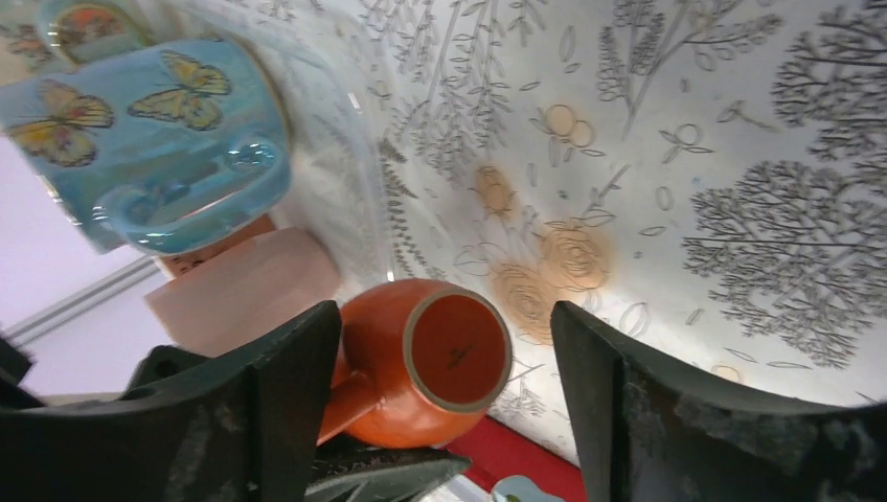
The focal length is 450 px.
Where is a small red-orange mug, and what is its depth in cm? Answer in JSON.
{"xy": [423, 365], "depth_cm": 13.5}
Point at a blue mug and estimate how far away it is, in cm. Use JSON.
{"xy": [149, 135], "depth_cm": 21.1}
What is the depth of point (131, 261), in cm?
83.9
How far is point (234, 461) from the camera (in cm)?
7.8
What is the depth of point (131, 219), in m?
0.202
